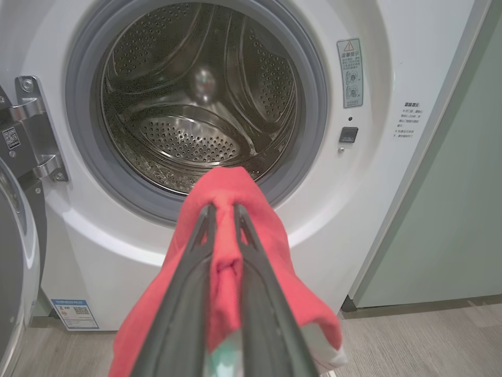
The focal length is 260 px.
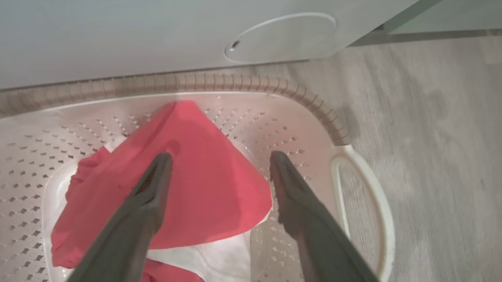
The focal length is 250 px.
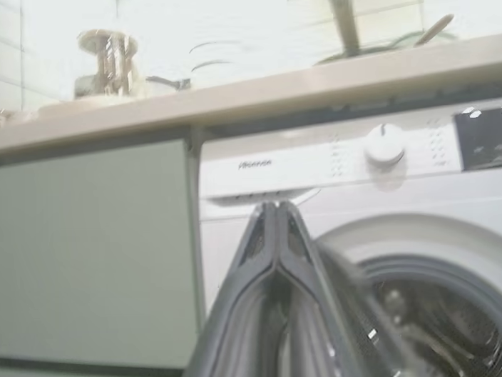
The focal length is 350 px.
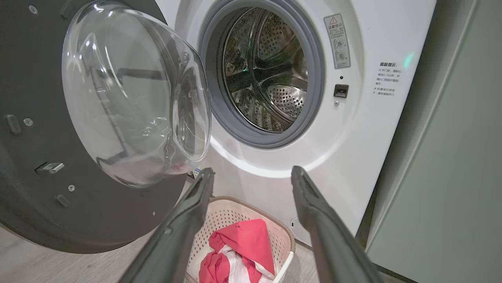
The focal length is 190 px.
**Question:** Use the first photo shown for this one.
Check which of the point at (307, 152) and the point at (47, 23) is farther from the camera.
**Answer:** point at (307, 152)

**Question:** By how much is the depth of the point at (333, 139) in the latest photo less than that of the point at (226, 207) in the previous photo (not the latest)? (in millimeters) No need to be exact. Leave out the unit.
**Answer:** 155

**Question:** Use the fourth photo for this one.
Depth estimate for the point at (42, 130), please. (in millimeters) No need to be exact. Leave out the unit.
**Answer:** 179

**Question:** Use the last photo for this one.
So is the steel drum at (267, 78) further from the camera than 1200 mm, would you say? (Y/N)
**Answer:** N

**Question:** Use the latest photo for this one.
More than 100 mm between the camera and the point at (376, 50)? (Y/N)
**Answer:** Y

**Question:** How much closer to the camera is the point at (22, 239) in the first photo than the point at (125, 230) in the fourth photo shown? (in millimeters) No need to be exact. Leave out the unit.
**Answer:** 81

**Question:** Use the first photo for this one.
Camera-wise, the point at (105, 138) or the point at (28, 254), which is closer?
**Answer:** point at (28, 254)

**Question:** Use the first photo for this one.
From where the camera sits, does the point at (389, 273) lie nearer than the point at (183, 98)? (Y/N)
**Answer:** Y

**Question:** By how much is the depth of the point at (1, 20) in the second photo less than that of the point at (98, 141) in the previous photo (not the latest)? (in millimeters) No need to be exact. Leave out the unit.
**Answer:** 486

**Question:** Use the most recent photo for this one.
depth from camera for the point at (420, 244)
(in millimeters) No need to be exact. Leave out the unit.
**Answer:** 374

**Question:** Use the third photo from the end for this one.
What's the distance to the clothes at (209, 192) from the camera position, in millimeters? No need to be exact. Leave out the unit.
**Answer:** 207

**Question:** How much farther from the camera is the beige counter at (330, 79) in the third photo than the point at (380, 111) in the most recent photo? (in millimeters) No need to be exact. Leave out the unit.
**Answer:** 150

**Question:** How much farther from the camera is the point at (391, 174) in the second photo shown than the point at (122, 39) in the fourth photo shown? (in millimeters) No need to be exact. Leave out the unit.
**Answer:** 200

